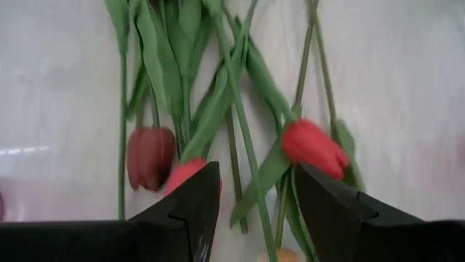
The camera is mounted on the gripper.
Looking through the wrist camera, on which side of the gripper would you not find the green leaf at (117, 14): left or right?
right
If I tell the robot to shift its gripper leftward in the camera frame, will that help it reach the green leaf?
yes
